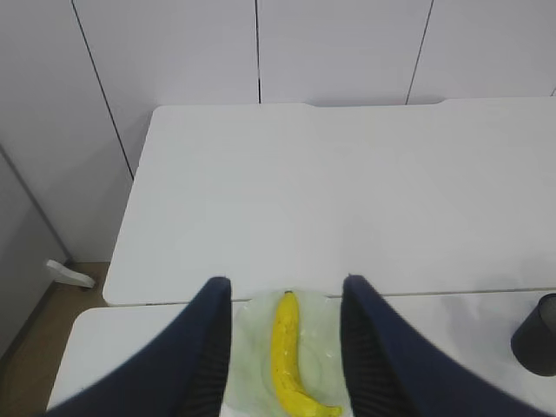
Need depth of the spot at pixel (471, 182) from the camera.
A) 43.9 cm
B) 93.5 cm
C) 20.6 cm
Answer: B
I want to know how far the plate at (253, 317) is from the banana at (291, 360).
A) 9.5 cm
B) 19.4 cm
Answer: A
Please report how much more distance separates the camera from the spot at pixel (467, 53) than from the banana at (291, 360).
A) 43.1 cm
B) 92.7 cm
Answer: A
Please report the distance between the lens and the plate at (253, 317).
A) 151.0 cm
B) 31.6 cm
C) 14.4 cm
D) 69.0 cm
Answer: D
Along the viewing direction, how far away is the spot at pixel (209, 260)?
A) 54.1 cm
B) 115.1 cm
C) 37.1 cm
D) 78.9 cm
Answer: D
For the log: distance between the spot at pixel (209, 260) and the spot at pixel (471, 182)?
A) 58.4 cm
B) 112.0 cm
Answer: A
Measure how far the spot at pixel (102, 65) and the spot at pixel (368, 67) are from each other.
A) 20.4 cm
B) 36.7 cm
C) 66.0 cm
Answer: C
